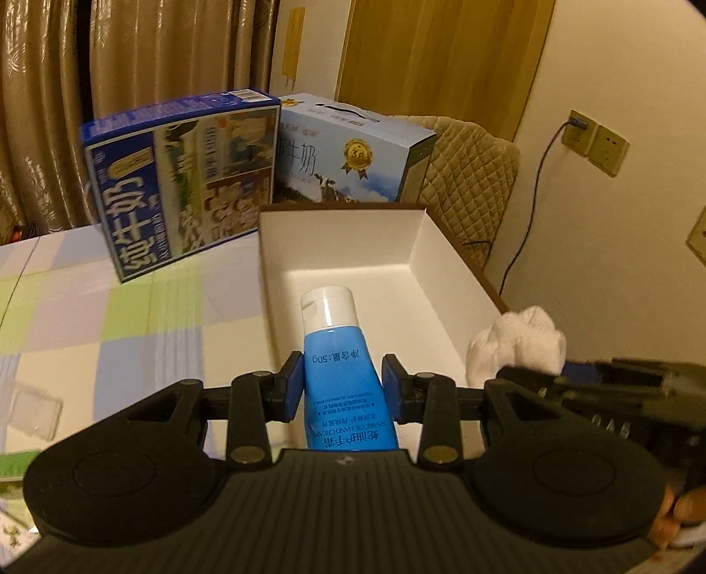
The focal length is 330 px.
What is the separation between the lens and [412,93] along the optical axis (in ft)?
1.892

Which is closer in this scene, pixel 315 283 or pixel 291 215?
pixel 291 215

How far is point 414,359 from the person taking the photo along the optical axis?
0.410m

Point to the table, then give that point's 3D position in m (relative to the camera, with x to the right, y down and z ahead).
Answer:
(133, 318), at (-0.285, 0.050, 0.374)

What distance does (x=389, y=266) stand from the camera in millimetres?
531

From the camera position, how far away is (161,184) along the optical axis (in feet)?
1.211

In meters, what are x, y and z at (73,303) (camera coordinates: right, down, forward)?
(-0.402, 0.033, 0.362)

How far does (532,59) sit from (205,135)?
30.20 inches

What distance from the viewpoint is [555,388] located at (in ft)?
0.462

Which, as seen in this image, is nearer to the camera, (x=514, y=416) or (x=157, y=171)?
(x=514, y=416)

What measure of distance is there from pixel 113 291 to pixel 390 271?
1.418 feet

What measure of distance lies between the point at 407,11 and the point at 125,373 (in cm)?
72.6

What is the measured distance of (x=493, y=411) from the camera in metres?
0.079

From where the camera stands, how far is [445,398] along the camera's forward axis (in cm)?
8.5

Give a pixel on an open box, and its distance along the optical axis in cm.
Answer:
[283,247], 45.0 cm

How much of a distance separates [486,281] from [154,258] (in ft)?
1.495

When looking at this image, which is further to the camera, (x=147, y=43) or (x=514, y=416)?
(x=147, y=43)

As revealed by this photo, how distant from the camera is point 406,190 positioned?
470 millimetres

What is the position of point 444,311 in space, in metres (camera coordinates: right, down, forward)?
(0.140, 0.042, 0.451)
